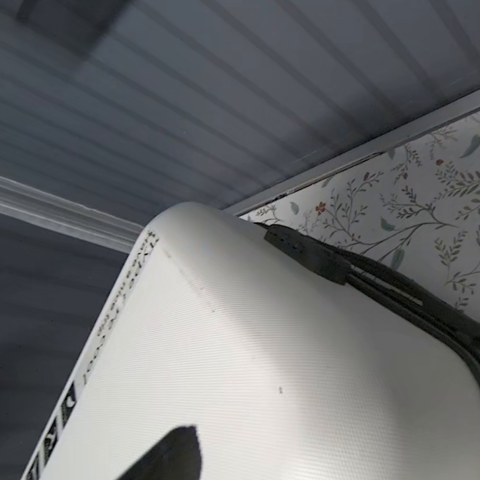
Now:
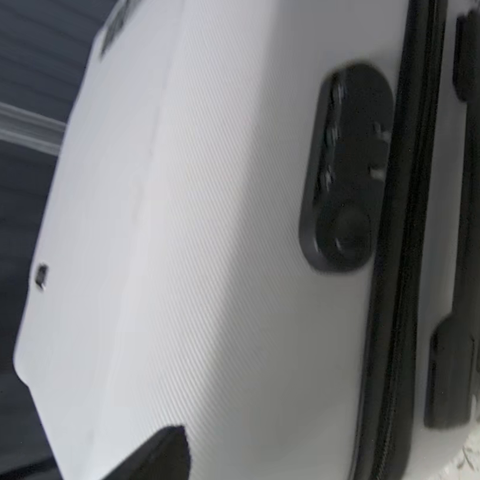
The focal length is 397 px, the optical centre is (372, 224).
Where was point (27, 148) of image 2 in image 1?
[21, 221]
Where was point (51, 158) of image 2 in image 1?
[45, 232]
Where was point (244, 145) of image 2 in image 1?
out of view
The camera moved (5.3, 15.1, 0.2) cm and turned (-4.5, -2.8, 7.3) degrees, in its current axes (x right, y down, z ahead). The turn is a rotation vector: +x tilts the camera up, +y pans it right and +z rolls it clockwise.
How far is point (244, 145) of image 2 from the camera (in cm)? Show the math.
Match in image 1: out of view, so can't triangulate
Depth by eye ≈ 14.0 cm
